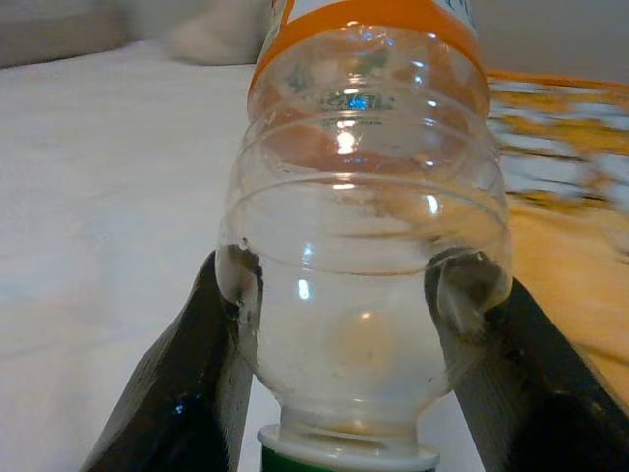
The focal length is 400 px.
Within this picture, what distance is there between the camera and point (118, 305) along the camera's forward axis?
11.76 inches

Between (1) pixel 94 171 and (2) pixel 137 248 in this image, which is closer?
(2) pixel 137 248

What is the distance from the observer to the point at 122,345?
27.0 cm

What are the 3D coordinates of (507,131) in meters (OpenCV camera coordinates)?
(0.326, -0.176, 0.680)

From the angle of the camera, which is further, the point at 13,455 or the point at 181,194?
the point at 181,194

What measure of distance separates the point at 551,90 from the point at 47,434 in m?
1.079

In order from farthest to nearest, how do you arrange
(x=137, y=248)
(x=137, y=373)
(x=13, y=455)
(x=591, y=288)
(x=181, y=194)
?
(x=181, y=194), (x=137, y=248), (x=591, y=288), (x=13, y=455), (x=137, y=373)

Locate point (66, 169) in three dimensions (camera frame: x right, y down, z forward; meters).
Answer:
(-0.309, -0.079, 0.483)

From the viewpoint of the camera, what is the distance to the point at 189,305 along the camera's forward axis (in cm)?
7.2

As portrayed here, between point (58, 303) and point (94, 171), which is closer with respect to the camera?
point (58, 303)

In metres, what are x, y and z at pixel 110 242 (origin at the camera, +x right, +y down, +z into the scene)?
(-0.191, 0.008, 0.363)

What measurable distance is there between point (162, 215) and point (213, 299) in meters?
0.361

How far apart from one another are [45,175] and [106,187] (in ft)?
0.282

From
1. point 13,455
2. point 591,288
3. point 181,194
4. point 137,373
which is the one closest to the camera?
point 137,373

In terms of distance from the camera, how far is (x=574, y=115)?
0.788 meters

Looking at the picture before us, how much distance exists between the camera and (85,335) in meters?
0.275

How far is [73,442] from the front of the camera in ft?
0.722

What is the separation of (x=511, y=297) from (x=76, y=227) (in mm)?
406

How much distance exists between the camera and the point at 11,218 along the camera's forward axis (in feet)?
1.269

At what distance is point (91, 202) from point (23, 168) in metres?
0.139

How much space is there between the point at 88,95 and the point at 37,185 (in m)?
0.448

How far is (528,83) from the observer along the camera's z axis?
976 mm

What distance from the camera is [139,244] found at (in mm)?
363
